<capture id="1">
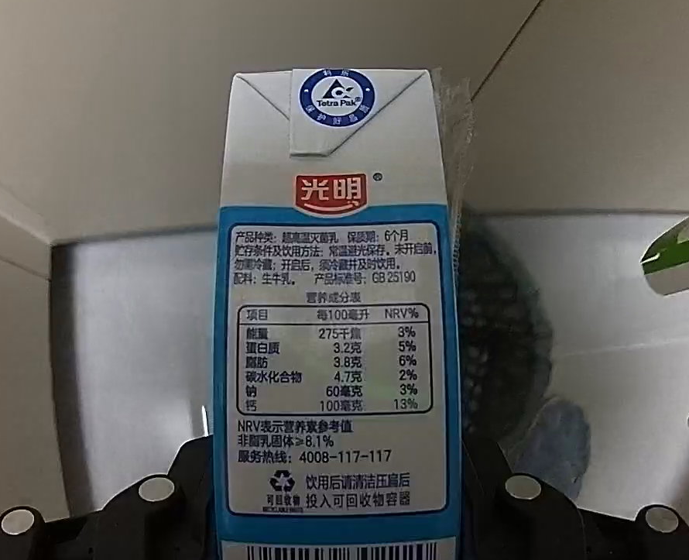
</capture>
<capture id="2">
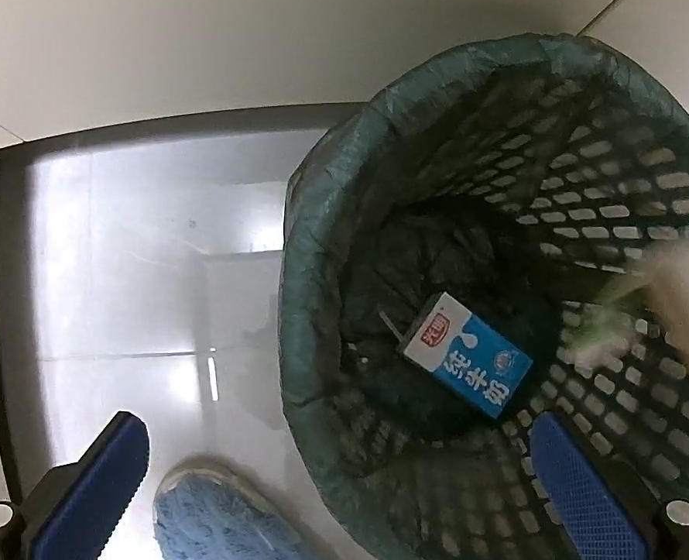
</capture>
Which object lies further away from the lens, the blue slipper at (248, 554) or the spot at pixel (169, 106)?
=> the blue slipper at (248, 554)
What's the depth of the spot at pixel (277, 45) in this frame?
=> 25.0 cm
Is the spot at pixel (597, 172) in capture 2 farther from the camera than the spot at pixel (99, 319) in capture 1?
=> no
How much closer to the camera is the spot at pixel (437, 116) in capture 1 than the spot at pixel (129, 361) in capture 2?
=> 32.7 cm
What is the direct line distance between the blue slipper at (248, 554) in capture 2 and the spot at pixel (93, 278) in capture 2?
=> 30.5 cm
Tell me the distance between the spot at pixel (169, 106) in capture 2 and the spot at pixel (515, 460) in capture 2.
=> 36.8 cm
